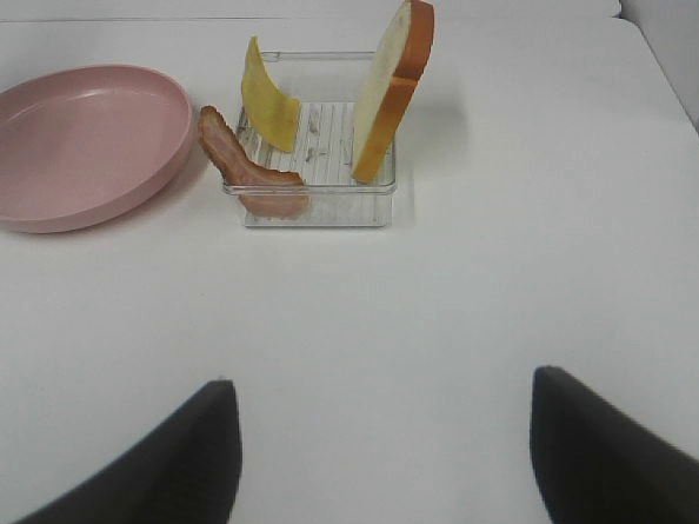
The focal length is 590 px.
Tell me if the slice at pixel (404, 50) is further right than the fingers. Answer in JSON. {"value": true}
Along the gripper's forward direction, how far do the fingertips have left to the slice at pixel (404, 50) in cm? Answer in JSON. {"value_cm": 32.3}
